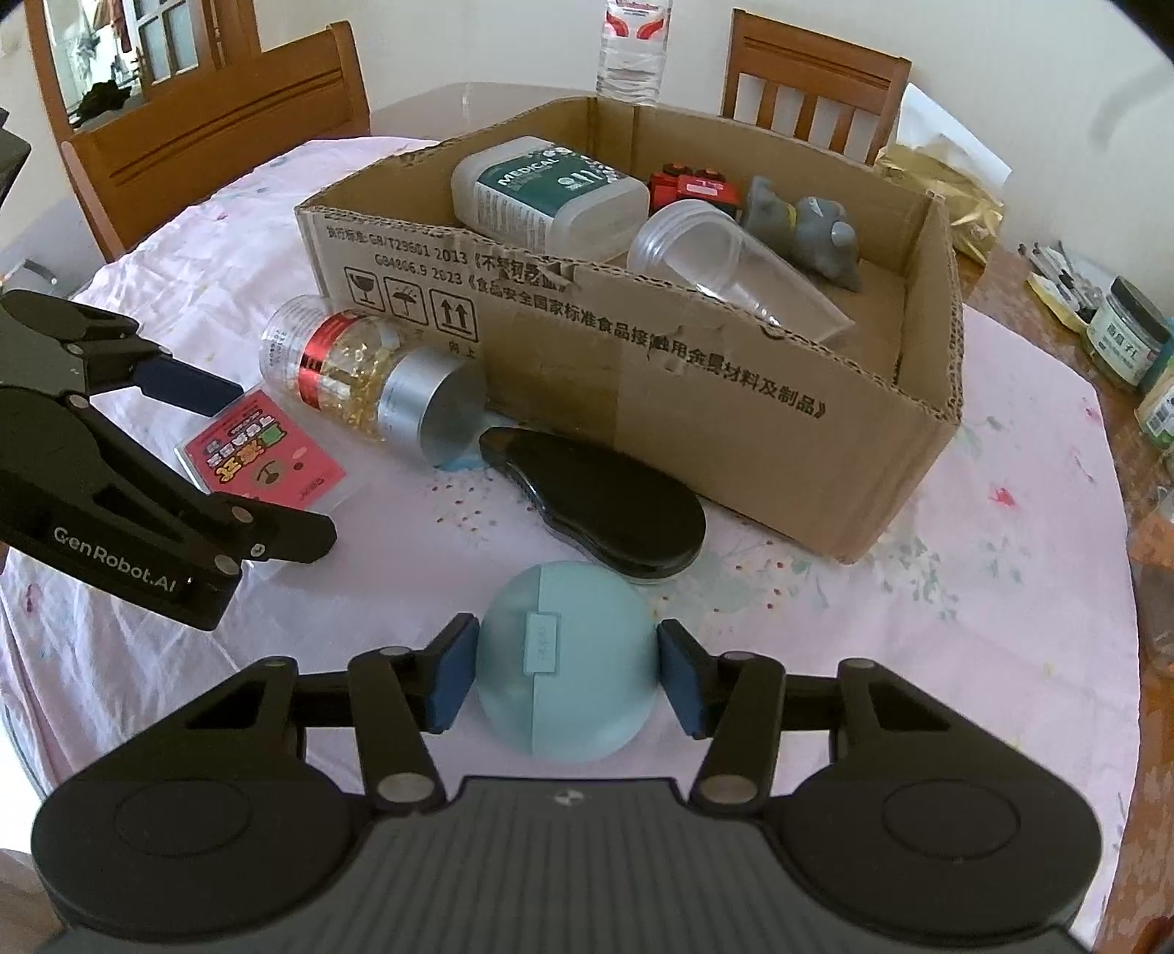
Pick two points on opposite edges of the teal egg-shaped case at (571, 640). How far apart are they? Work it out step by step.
Real size: about 5.2 cm
Edge pixels: (560, 763), (579, 561)
Size in the image = sqrt((579 - 560)^2 + (763 - 561)^2) = 203 px
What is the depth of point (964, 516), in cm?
19.2
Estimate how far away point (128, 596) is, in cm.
9.3
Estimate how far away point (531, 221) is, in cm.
22.1
